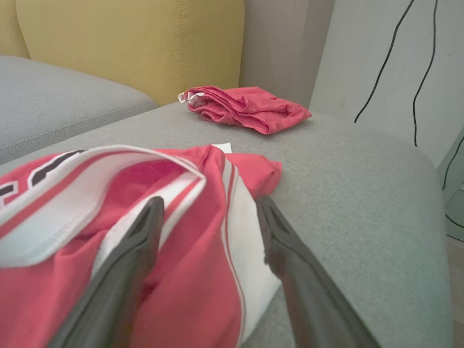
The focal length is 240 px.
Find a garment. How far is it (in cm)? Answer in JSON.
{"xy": [244, 107], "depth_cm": 34.1}
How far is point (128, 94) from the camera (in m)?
0.627
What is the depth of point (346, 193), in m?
0.261
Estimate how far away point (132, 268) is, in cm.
7.1
